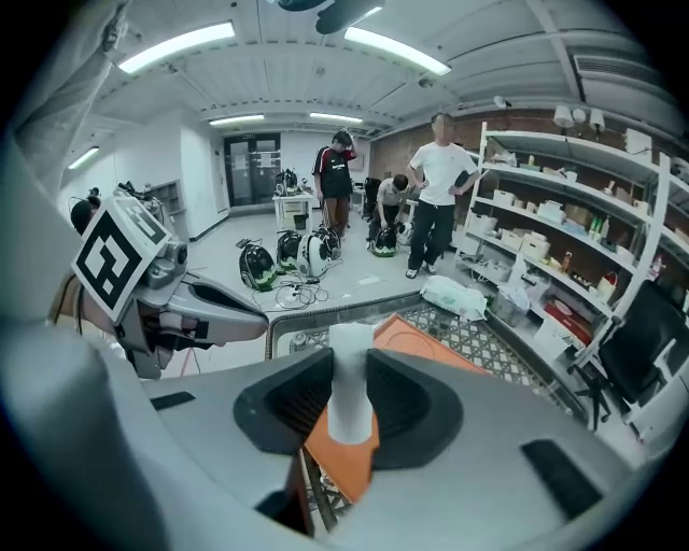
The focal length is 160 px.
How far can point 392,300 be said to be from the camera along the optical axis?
47.4 cm

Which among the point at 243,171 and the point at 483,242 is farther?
the point at 243,171

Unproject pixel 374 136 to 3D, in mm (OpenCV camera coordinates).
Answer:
(796, -4331, 4316)

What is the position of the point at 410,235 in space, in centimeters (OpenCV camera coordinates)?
(104.4, -60.2, 263.2)

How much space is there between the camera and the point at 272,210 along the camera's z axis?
15.944ft

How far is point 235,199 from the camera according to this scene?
14.917ft

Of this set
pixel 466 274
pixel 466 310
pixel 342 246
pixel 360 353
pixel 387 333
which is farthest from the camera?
pixel 342 246

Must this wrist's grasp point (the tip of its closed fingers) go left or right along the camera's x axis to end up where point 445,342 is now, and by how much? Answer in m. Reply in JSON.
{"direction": "right", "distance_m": 0.249}

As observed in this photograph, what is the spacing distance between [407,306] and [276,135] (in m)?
6.176

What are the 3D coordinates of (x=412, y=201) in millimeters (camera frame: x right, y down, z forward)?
(1165, -1262, 2739)

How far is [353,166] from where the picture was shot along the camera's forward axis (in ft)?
16.451

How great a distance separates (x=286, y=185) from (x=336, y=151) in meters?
0.832

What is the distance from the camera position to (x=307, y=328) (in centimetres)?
39.5

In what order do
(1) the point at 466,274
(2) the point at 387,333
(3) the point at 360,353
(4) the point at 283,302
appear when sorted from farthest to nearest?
(1) the point at 466,274 > (4) the point at 283,302 > (2) the point at 387,333 > (3) the point at 360,353

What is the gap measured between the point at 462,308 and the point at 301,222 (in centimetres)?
340.7

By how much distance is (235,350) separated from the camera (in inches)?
38.75

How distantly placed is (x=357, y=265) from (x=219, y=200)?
15.459 feet

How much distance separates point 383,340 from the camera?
268 mm

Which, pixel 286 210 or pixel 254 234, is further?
pixel 286 210

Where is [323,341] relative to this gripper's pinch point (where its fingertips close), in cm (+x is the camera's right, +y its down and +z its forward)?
(-5.2, 11.1, 24.5)

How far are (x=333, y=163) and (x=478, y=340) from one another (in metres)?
2.309

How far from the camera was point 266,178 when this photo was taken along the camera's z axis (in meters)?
4.548

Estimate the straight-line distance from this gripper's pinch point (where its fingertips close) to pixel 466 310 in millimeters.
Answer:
444

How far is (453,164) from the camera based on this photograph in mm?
1173

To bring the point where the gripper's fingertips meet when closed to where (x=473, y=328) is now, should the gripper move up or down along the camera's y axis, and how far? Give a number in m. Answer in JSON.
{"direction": "down", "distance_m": 0.112}

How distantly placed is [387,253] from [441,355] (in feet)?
6.836

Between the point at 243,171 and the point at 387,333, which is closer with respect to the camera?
the point at 387,333
